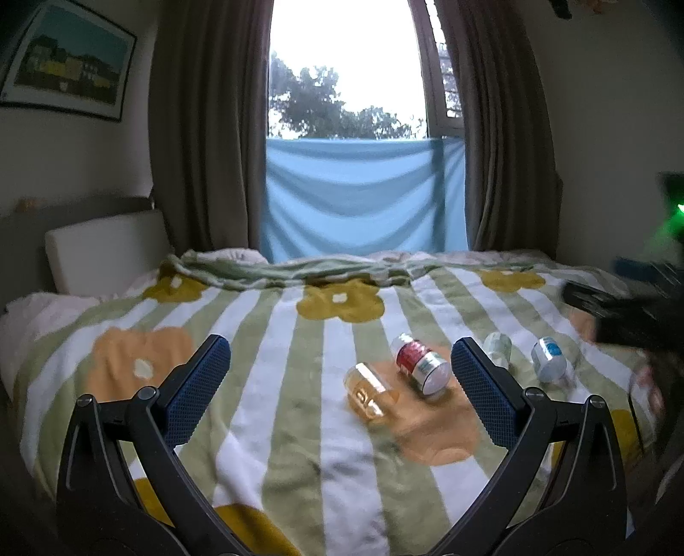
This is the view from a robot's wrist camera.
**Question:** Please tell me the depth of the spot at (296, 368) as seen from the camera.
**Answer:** Around 0.492 metres

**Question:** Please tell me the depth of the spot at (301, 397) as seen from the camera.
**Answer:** Around 0.417 metres

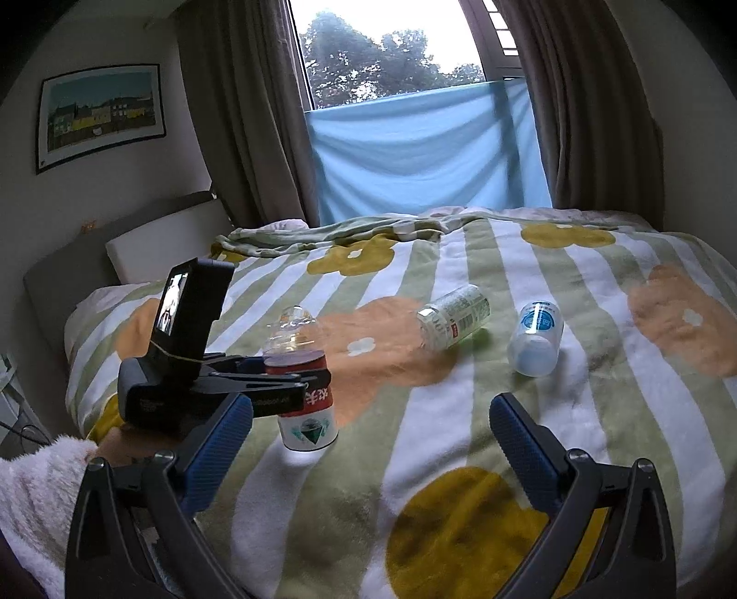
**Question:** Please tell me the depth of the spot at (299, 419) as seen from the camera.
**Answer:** Around 0.202 metres

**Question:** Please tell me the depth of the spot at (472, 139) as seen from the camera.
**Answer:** Around 0.967 metres

